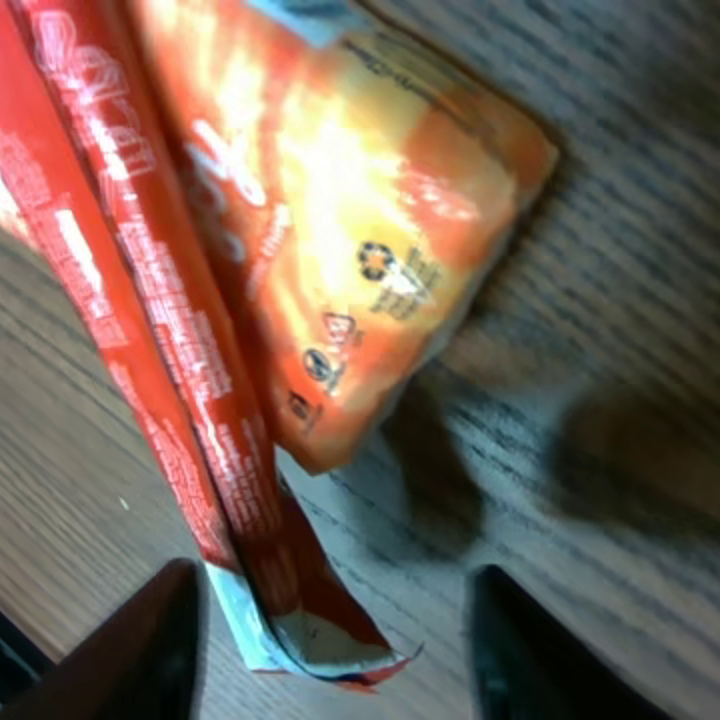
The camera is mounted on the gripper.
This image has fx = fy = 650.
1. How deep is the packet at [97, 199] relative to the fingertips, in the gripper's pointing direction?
Roughly 0.7 cm
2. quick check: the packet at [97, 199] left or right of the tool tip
Left
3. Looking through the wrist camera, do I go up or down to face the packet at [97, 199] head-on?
Up
